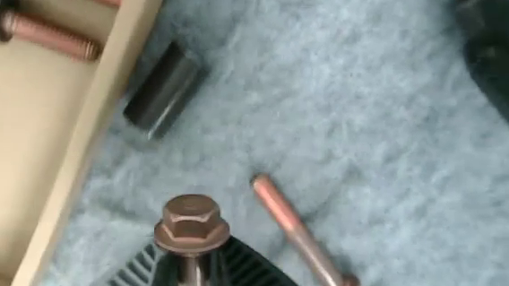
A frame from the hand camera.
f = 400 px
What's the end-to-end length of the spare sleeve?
The estimate for the length of the spare sleeve is 35 millimetres.
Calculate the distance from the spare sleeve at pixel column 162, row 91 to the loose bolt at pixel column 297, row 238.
The vector from the spare sleeve to the loose bolt has a length of 87 millimetres.
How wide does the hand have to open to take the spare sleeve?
For the spare sleeve, the width is 18 millimetres.
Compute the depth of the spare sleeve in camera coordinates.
The depth of the spare sleeve is 150 millimetres.
